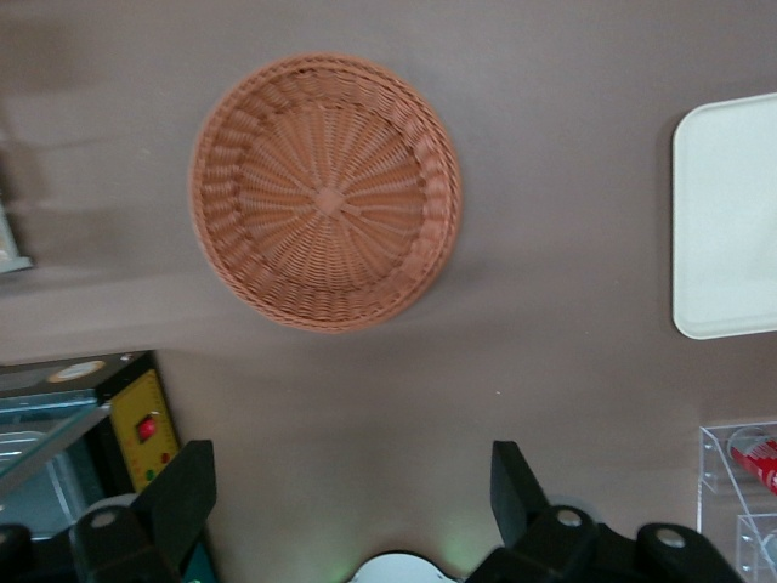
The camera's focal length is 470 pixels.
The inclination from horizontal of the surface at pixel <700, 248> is 0°.
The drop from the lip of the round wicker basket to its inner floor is 4.8 cm.
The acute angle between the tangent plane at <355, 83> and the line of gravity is 38°.
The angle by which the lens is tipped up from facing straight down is 15°.
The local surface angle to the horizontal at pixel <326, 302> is 56°.
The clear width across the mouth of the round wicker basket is 27.4 cm.
